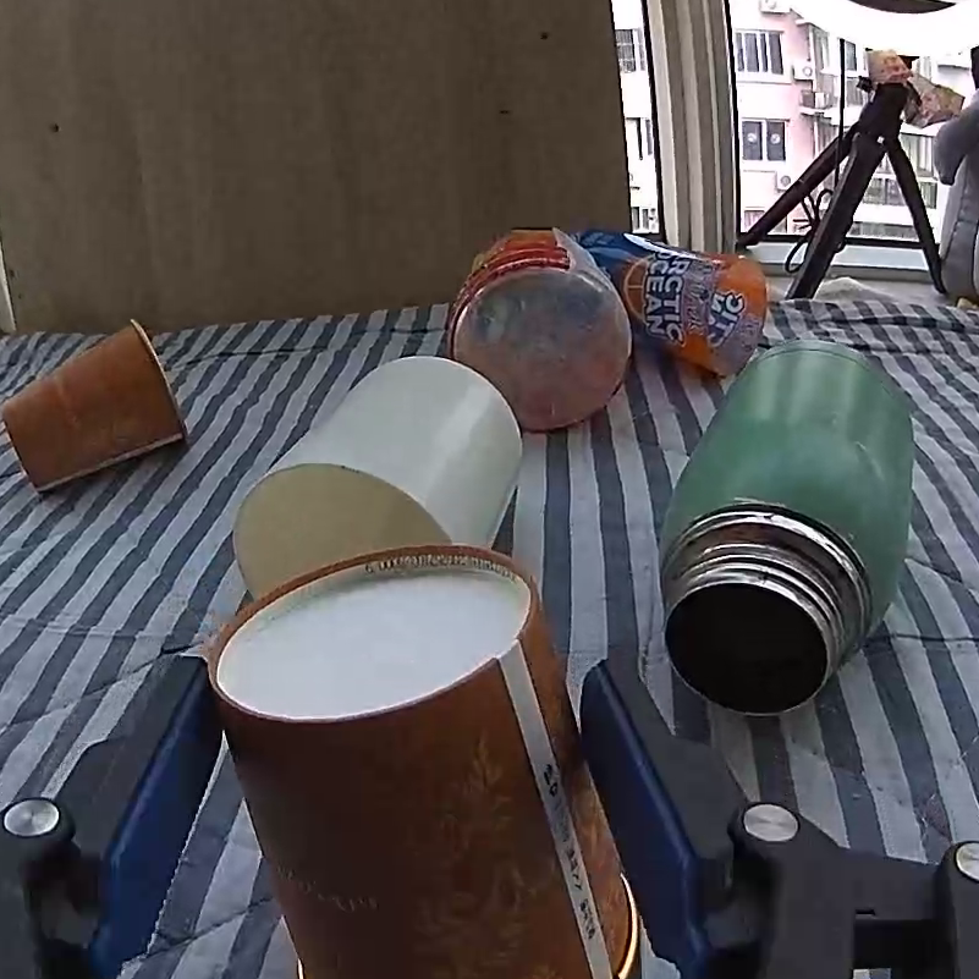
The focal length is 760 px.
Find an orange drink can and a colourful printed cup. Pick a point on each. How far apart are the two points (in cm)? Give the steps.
Orange drink can: at (694, 296), depth ≈ 35.0 cm
Colourful printed cup: at (542, 333), depth ≈ 31.8 cm
Gap in the image plane ≈ 9.1 cm
Depth gap = 35.0 − 31.8 = 3.2 cm
Total distance = √(gap in the image plane² + depth gap²) = √(9.1² + 3.2²) = 9.6 cm
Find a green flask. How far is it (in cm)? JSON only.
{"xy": [798, 510], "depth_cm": 16.6}
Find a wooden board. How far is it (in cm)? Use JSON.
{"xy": [297, 70], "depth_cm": 48.2}
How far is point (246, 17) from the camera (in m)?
0.47
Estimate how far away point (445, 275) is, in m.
0.52
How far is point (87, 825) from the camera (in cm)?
7.4
